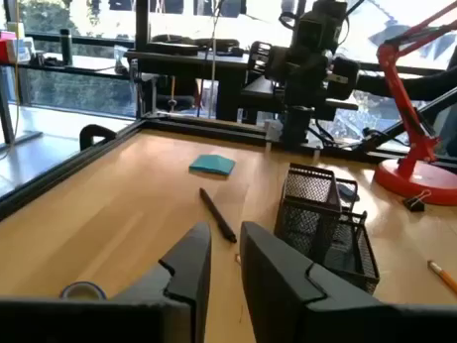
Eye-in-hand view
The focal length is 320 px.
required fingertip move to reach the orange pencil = Right: 10.8 in, down: 6.7 in, forward: 8.7 in
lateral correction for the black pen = Right
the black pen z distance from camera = 16.5 in
